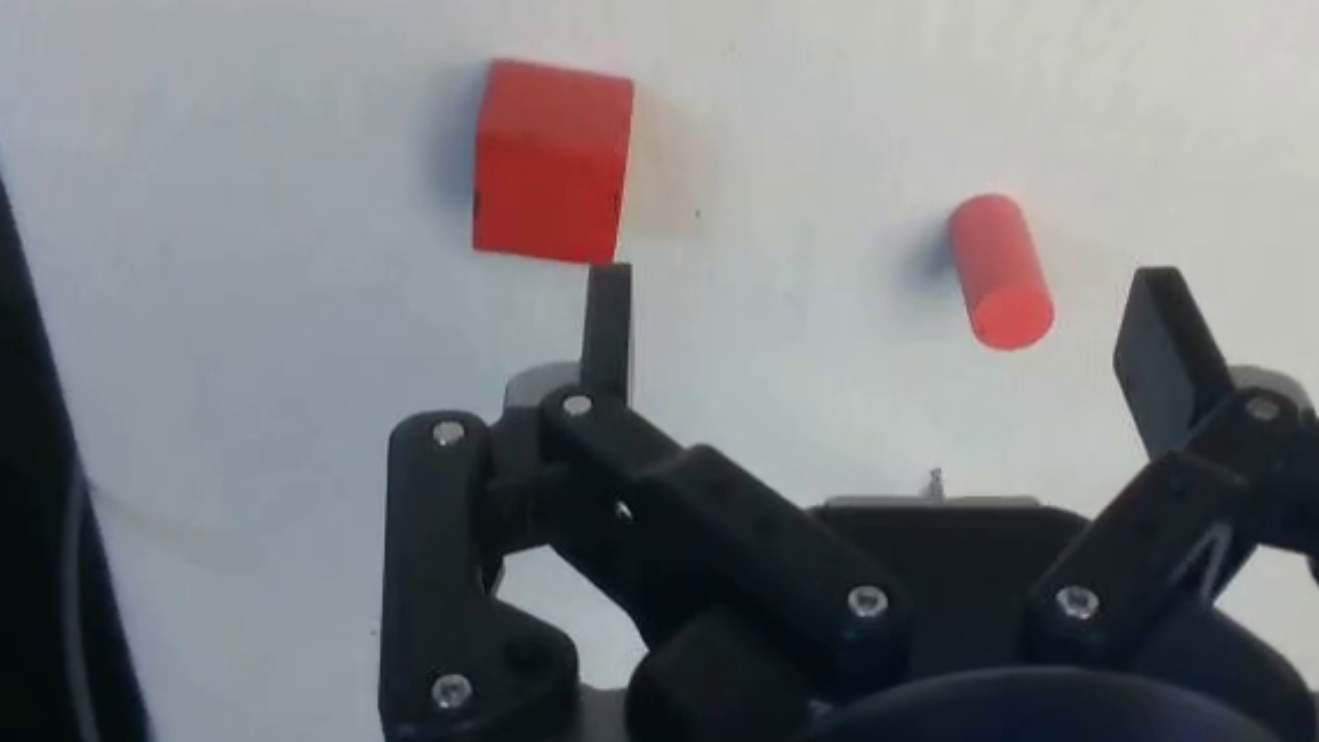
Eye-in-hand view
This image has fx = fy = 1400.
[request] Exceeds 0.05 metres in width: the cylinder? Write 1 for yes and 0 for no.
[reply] 0
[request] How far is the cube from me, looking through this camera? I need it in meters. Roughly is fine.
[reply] ~0.47 metres
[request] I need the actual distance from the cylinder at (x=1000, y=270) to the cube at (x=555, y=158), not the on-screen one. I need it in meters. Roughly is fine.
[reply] ~0.16 metres
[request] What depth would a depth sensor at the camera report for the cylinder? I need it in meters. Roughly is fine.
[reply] ~0.50 metres
